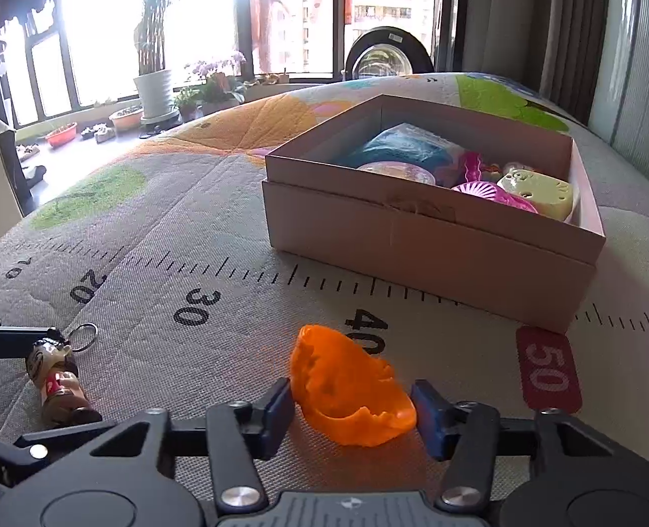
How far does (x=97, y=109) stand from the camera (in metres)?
2.70

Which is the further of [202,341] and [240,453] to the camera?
[202,341]

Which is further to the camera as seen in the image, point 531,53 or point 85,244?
point 531,53

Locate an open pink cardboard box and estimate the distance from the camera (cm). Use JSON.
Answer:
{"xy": [422, 240], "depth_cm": 19.1}

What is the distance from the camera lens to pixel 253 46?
239.7 centimetres

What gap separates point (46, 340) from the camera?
0.15m

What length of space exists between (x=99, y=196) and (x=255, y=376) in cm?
30.5

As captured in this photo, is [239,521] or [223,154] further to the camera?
[223,154]

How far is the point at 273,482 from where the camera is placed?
0.13 meters

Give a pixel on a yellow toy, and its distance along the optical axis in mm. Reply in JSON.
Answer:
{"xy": [540, 192], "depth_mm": 218}

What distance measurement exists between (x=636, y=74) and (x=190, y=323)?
2.066 ft

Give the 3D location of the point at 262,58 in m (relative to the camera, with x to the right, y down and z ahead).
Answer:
(-0.482, -1.531, 2.463)

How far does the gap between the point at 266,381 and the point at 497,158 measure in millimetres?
274

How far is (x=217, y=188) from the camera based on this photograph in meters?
0.33

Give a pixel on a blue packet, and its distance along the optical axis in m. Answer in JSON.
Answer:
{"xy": [407, 147], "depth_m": 0.278}

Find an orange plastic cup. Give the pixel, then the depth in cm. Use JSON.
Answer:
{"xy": [346, 386], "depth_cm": 12.5}

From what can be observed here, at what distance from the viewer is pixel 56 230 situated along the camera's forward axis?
298 millimetres

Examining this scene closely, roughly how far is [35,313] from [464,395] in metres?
0.28

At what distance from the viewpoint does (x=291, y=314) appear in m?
0.20

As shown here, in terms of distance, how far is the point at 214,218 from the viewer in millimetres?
291

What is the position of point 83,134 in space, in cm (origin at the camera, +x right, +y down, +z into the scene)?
(-205.5, -113.5, 255.1)
